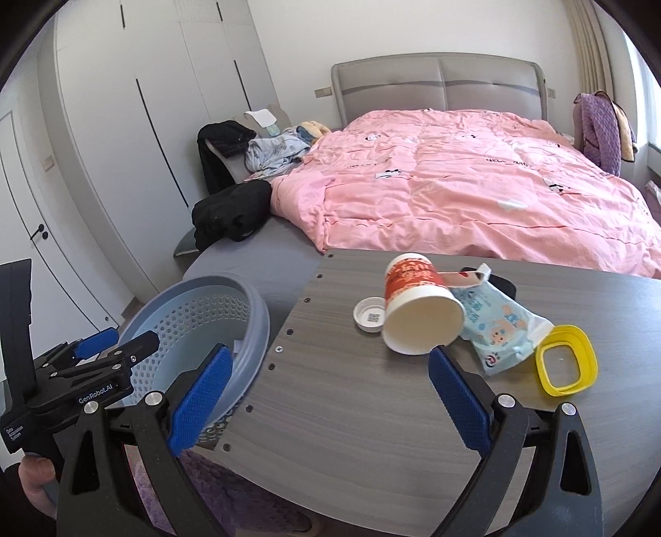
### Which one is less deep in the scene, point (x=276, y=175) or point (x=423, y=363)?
point (x=423, y=363)

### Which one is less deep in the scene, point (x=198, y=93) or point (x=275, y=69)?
point (x=198, y=93)

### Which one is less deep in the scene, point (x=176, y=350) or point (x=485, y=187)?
point (x=176, y=350)

